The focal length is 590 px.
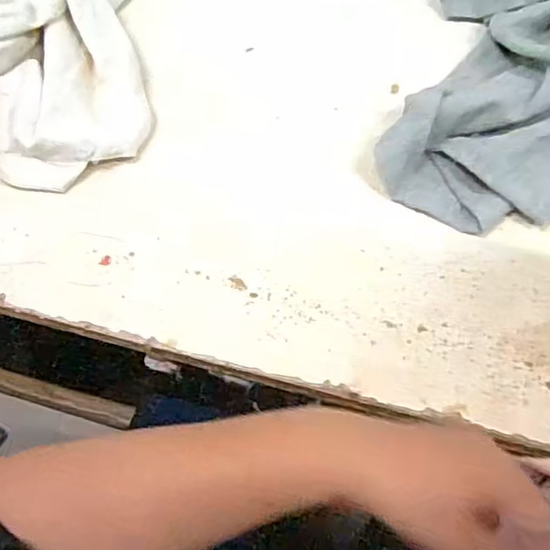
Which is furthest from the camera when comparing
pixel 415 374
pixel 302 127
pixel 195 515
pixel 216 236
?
pixel 302 127

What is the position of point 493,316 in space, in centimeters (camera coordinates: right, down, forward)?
(14.3, 2.6, 41.8)

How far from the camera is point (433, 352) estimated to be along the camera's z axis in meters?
0.406

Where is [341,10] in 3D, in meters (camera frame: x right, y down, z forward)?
(0.063, -0.258, 0.571)

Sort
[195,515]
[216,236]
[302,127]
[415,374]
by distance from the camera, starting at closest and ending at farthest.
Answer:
[195,515]
[415,374]
[216,236]
[302,127]

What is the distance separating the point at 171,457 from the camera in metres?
0.326

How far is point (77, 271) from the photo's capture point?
0.431 m

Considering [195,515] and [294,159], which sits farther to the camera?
[294,159]

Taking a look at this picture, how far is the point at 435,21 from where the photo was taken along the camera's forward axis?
55.6 cm

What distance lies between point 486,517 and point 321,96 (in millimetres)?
347

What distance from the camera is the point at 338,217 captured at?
455 mm

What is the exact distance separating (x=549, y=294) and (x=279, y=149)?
0.226 meters

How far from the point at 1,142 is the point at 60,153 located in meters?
0.059

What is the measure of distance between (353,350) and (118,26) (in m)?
0.361

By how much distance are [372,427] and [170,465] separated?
112 mm

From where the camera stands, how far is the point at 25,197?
459mm

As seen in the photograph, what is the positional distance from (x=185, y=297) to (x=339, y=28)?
310mm

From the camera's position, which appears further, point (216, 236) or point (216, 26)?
point (216, 26)

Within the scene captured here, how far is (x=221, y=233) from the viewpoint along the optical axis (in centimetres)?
44.7

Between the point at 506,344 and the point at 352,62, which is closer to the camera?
the point at 506,344

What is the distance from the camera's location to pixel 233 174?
478 millimetres

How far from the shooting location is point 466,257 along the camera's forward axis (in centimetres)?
43.6

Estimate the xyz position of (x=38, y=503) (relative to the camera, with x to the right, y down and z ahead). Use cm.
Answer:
(-12.3, 11.6, 30.1)
